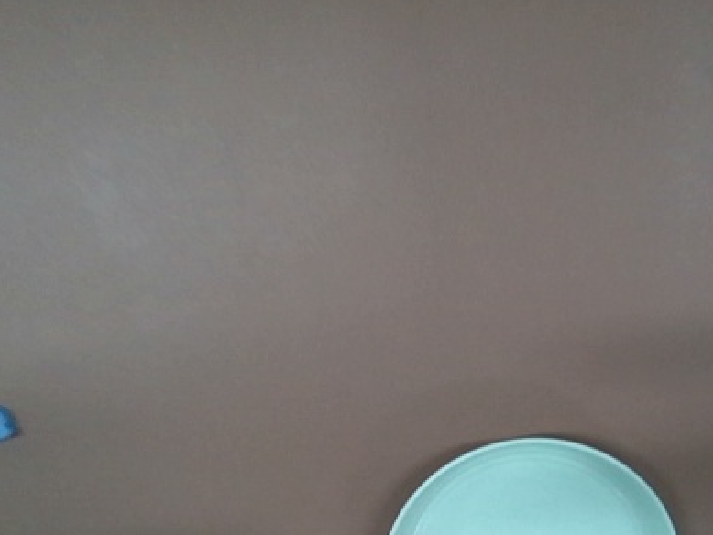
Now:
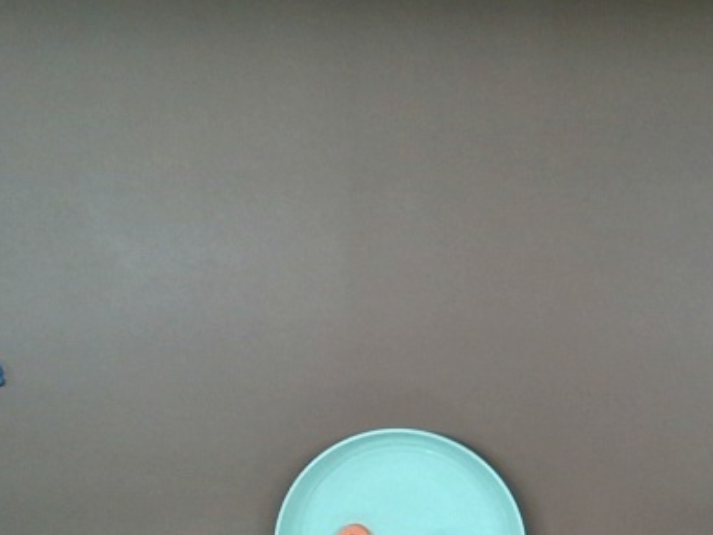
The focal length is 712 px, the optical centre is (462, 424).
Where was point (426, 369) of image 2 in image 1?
[539, 359]
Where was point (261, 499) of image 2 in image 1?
[353, 532]
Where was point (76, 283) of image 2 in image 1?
[88, 298]
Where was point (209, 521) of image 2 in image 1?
out of view
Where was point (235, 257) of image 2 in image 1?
[287, 244]
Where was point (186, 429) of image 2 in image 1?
[252, 462]
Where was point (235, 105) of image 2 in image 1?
[262, 42]
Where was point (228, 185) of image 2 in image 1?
[266, 152]
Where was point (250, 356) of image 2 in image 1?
[320, 366]
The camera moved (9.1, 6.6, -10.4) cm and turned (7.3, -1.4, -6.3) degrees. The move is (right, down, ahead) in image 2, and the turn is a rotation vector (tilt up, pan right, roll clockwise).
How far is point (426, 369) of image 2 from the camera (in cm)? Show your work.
Match in image 1: (539, 359)
Lens distortion: small
Without the rotation = (539, 359) rotated by (-7.3, 1.4, 6.3) degrees = (558, 459)
Parallax in x = 558 - 426 = 132 px
Pixels from centre = 558 - 462 = 96 px
Depth = (focal length * move right - pixels from centre * move ahead) / parallax = (712 * 9.1 - 96 * (-10.4)) / 132 = (6479.2 - (-998.4)) / 132 = 7477.6 / 132 = 56.6 cm
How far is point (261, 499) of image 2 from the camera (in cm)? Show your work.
Match in image 1: (353, 532)
Lens distortion: small
Without the rotation = (353, 532) rotated by (-7.3, 1.4, 6.3) degrees = (352, 614)
Parallax in y = 614 - 499 = 115 px
Pixels from centre = 614 - 424 = 190 px
Depth = (focal length * move down - pixels from centre * move ahead) / parallax = (712 * 6.6 - 190 * (-10.4)) / 115 = (4699.2 - (-1976)) / 115 = 6675.2 / 115 = 58.0 cm
